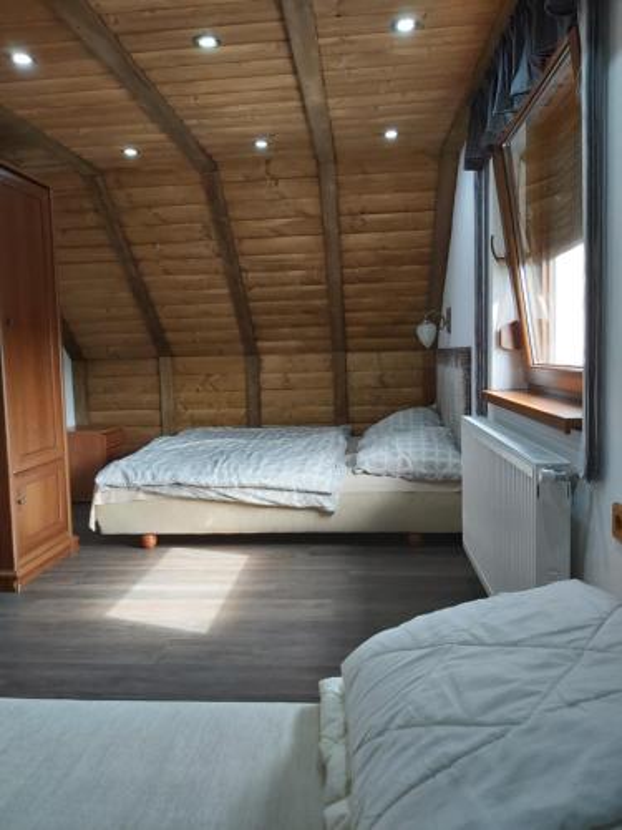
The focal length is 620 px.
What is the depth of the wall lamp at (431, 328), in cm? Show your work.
Edges: (416, 339), (451, 308)
Physical span: about 35.9 cm
Span in pixels = sqrt((451 - 416)^2 + (339 - 308)^2) = 47 px
Depth = focal length * physical span / span in pixels = 620 * 35.9 / 47 = 473.6 cm
